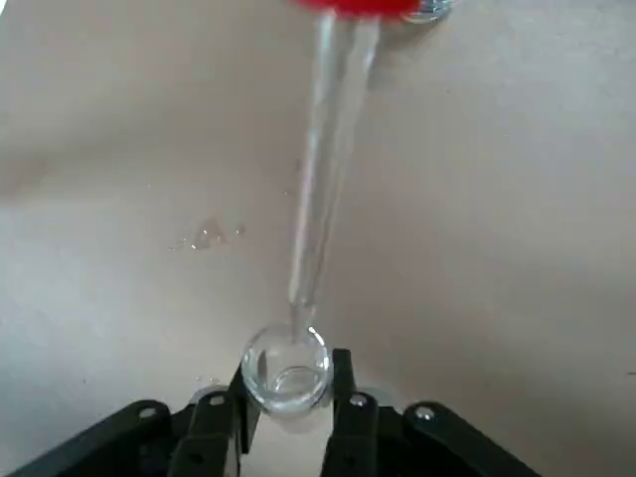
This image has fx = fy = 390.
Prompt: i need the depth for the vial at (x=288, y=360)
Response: The depth is 13.3 cm.

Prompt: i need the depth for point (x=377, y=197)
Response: The depth is 31.9 cm.

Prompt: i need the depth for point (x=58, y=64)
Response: The depth is 37.3 cm.

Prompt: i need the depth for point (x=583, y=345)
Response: The depth is 28.8 cm.

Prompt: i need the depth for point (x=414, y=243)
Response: The depth is 31.2 cm.

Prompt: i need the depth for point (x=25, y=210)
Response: The depth is 36.4 cm.

